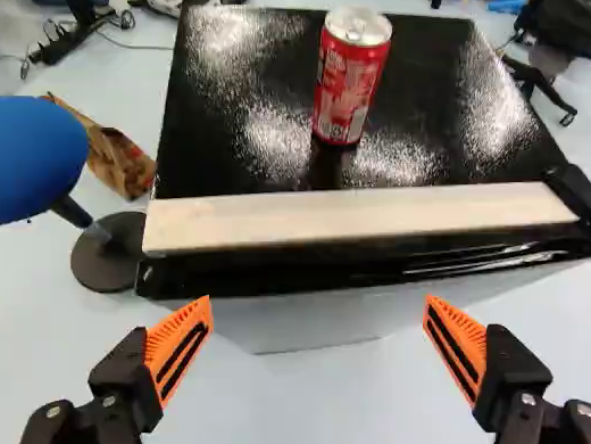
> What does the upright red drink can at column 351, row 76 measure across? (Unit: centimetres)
That'd be about 5.7 centimetres.
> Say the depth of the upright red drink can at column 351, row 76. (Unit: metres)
Close to 0.233 metres.
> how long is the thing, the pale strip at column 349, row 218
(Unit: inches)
I'd say 16.7 inches.
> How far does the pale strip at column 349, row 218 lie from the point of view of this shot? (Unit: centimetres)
Roughly 25.8 centimetres.
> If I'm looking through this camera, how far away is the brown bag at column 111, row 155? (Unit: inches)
36.6 inches or so.
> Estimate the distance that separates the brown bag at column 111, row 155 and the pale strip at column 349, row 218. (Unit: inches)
I get 40.7 inches.
